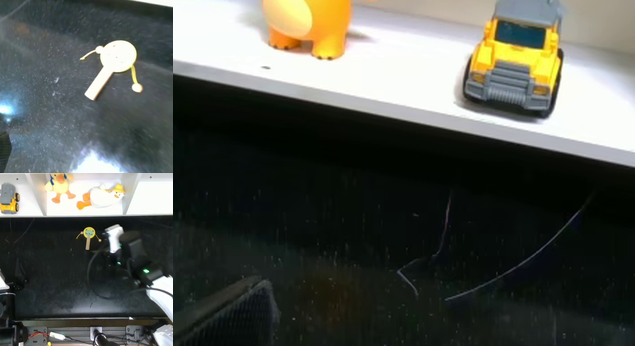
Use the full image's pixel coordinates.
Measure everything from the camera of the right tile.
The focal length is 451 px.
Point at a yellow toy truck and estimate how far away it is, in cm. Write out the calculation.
Location: (517, 49)
Edge pixels: (482, 38), (562, 58)
Span in pixels = √((562 - 482)² + (58 - 38)²) = 82 px
Physical span ≈ 5.3 cm
Depth = focal length · physical span / span in pixels = 451 · 5.3 / 82 = 29.1 cm
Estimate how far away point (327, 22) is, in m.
0.33
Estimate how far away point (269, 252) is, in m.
0.31
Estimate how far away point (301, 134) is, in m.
0.43
